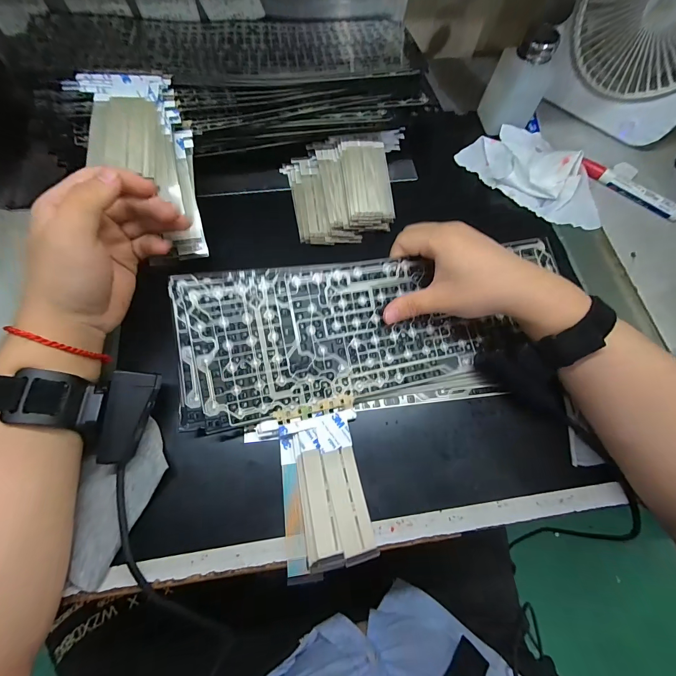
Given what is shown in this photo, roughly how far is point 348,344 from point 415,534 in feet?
0.538

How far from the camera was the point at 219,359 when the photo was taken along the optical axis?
0.271 metres

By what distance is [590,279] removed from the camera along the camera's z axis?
1.202ft

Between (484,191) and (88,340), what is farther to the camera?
(484,191)

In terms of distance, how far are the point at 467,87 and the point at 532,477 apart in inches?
22.60

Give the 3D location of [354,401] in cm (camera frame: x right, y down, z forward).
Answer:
(1.5, 5.6, 29.0)

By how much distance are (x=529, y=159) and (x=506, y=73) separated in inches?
4.16

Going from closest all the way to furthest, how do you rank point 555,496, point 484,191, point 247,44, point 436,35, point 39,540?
1. point 39,540
2. point 555,496
3. point 247,44
4. point 484,191
5. point 436,35

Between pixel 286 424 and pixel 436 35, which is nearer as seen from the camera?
pixel 286 424

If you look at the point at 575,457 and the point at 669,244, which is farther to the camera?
the point at 669,244

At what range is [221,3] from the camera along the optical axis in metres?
0.361

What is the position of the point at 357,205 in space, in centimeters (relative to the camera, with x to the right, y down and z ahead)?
(2.1, -14.3, 35.5)

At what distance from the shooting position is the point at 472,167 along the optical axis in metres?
0.421

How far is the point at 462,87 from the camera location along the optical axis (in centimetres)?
52.5

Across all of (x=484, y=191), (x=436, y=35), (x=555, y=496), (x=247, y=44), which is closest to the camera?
(x=555, y=496)

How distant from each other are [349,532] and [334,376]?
124 mm

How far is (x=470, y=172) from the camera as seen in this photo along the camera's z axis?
1.374 ft

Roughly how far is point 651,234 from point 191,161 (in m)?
0.531

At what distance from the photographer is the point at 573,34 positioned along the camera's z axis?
0.414 metres

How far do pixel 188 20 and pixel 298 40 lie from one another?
12.9cm

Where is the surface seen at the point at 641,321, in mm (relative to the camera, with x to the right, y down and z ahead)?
(326, -18, 352)

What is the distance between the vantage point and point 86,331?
24.1cm

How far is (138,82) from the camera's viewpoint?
0.973 feet
